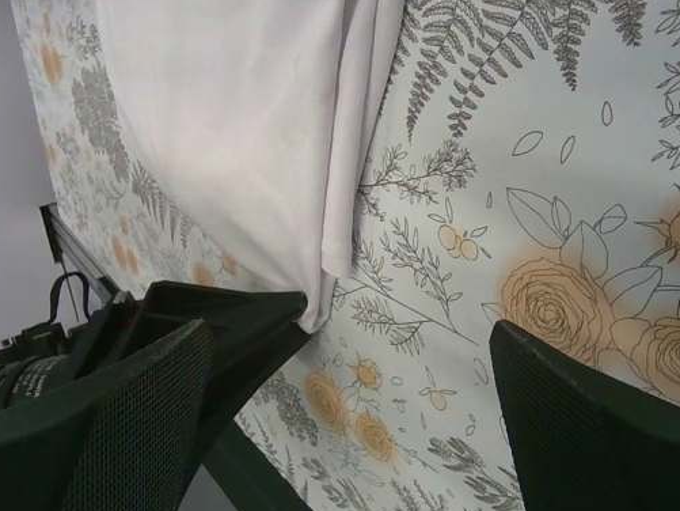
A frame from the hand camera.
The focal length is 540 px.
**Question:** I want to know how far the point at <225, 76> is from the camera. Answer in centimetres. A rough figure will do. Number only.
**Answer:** 26

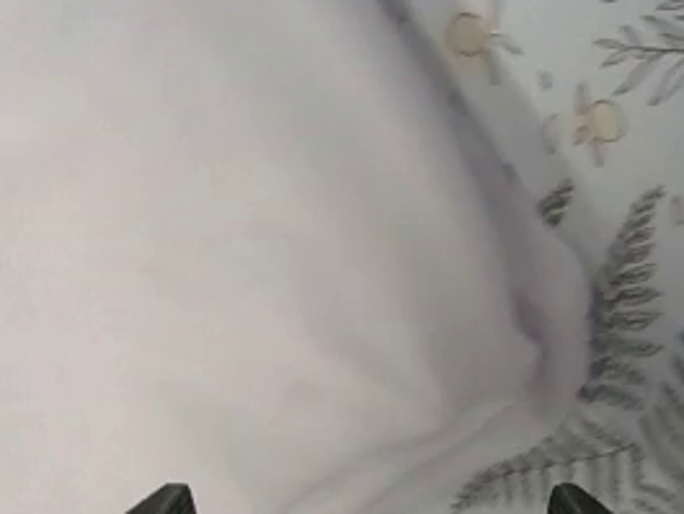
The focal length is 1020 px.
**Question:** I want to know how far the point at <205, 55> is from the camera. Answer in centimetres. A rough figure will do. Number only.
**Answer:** 22

